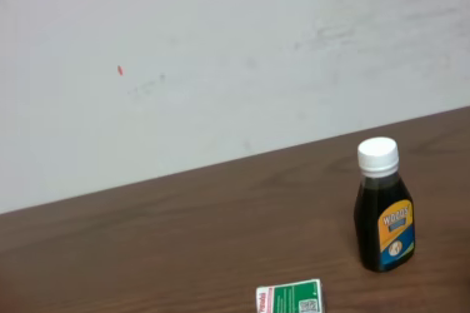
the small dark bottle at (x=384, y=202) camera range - 12.4 inches
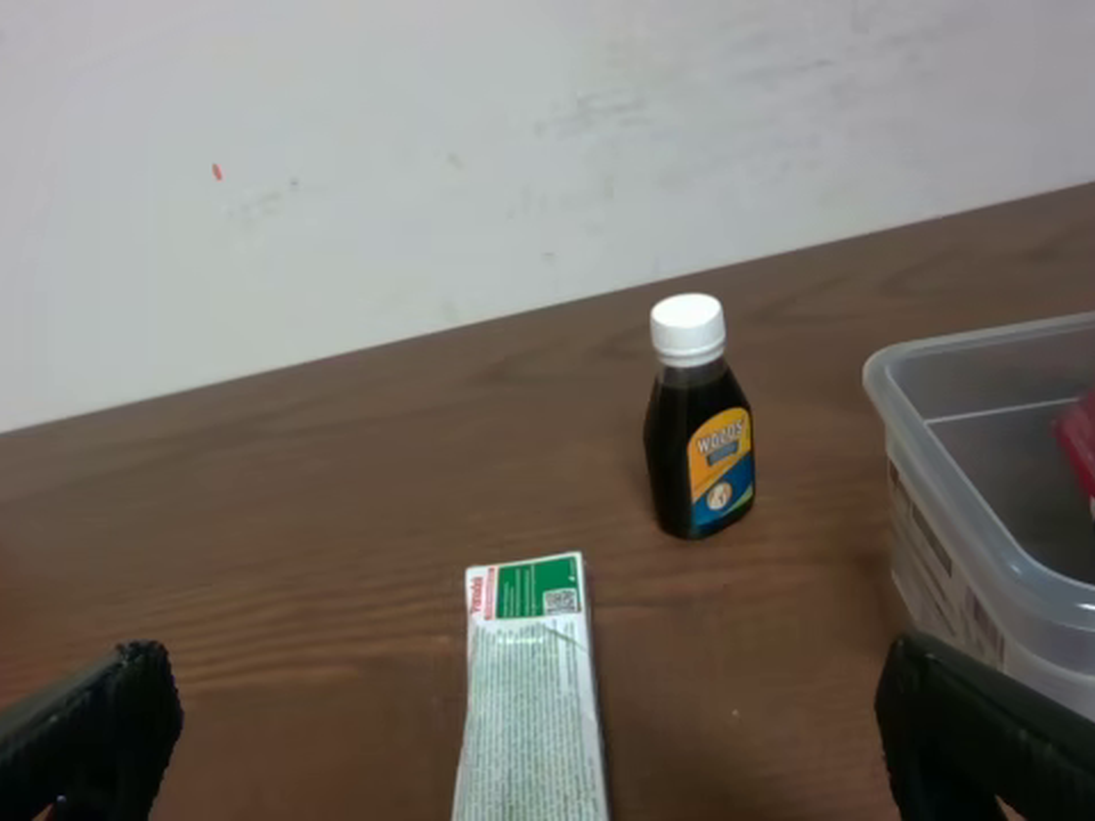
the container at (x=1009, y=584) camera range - 7.0 inches
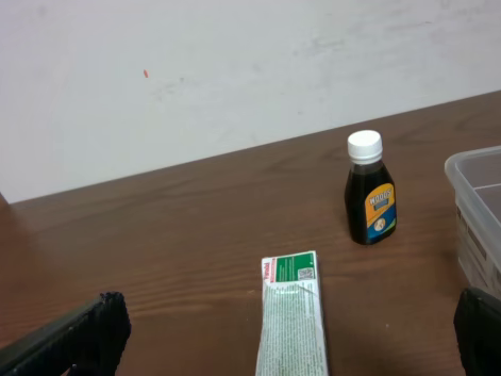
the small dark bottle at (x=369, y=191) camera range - 12.5 inches
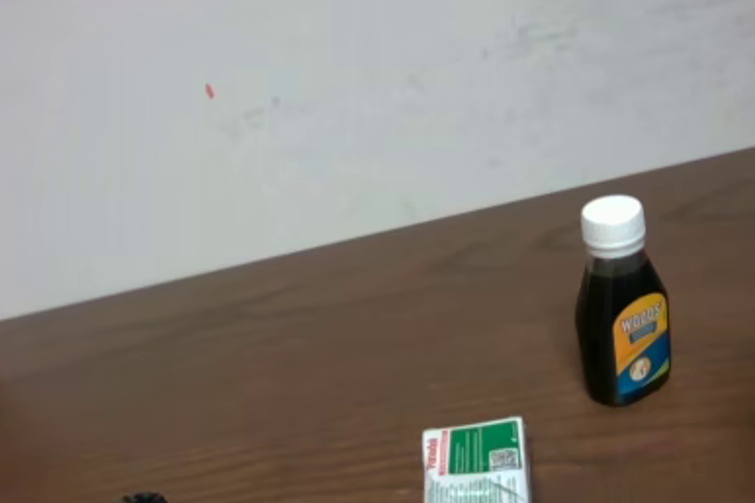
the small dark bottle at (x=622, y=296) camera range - 12.4 inches
